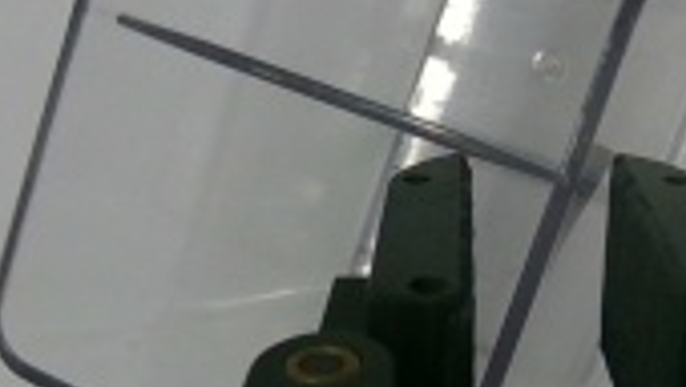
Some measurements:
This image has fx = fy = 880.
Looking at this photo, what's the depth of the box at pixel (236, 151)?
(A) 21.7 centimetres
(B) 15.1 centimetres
(A) 21.7 centimetres

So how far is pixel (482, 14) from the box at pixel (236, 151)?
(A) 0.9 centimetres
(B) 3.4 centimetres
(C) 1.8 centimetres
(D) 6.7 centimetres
(D) 6.7 centimetres

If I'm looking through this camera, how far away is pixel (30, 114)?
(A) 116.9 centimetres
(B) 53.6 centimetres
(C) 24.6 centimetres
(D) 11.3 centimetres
(C) 24.6 centimetres

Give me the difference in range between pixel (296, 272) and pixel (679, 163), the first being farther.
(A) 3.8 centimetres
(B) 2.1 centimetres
(A) 3.8 centimetres

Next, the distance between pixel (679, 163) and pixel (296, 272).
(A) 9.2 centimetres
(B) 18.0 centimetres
(A) 9.2 centimetres

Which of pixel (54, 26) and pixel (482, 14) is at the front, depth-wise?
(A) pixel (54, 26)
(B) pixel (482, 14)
(B) pixel (482, 14)

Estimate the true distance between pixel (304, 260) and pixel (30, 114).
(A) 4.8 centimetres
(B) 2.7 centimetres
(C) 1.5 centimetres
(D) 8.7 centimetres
(D) 8.7 centimetres

